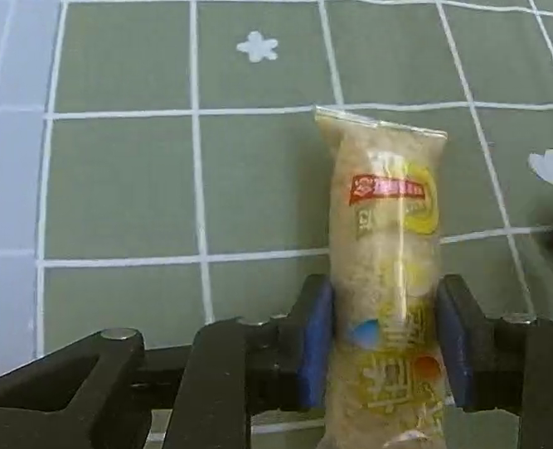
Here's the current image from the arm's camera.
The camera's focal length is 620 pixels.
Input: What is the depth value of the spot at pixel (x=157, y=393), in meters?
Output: Depth: 0.095 m.
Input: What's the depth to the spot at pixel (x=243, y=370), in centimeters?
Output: It's roughly 8.9 cm from the lens.
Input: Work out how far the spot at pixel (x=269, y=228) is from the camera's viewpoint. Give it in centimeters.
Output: 18.7 cm, roughly.
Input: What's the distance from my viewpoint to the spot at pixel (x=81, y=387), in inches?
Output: Roughly 3.2 in.
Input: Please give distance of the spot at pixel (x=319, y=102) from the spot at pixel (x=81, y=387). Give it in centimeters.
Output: About 14.7 cm, straight-line.
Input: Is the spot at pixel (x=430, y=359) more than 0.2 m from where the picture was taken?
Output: no
